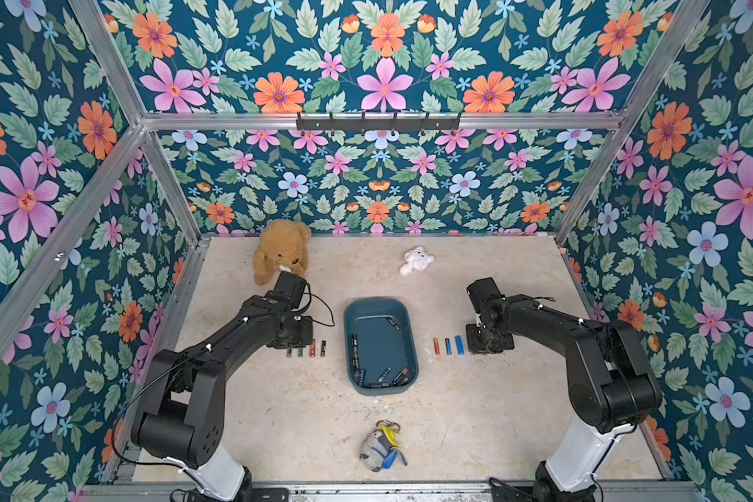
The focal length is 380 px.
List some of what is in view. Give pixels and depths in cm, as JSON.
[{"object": "teal plastic storage box", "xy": [381, 347], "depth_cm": 97.5}, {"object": "small white plush bunny", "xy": [416, 258], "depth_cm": 113.1}]
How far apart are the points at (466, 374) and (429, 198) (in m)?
0.530
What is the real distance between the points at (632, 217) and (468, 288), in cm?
47.6
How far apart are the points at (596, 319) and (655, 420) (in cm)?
29.3
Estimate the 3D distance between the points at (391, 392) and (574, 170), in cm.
80.4
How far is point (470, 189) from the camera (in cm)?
113.7
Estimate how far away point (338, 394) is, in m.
0.904
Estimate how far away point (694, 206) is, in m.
0.780
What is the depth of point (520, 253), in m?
1.200
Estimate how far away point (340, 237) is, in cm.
125.0
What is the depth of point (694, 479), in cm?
78.3
